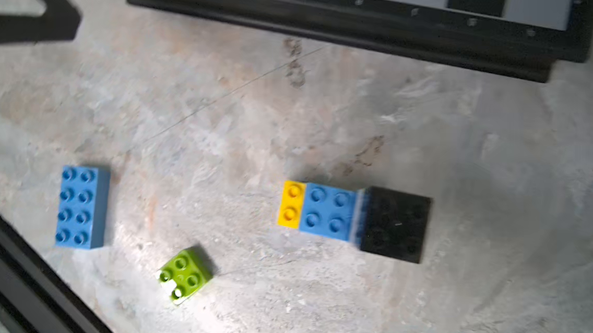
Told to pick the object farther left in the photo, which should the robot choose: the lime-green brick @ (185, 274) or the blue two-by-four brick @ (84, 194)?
the blue two-by-four brick

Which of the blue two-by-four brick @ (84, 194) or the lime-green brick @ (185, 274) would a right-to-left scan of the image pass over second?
the blue two-by-four brick

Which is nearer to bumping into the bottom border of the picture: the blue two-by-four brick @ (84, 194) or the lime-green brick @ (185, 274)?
the lime-green brick

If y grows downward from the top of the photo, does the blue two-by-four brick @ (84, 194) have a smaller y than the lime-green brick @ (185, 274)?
yes

